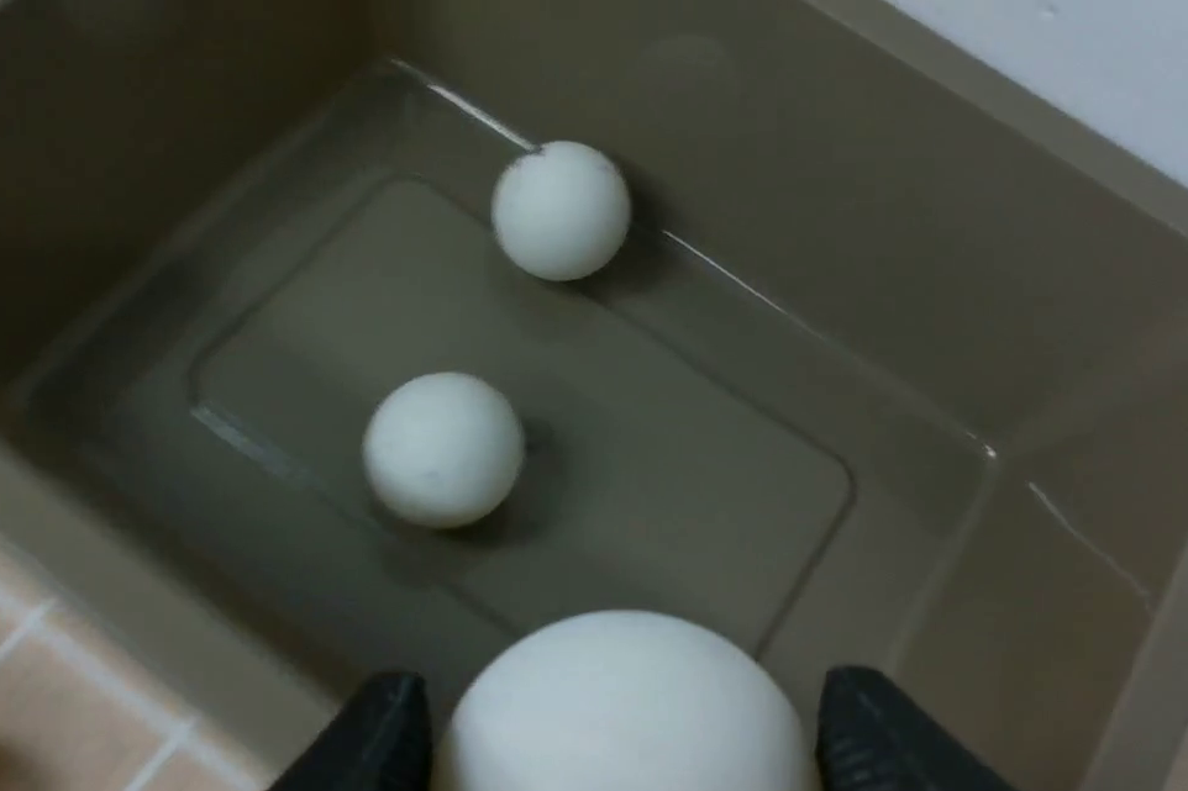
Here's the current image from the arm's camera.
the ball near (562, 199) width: 0.04 meters
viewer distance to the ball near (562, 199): 0.32 meters
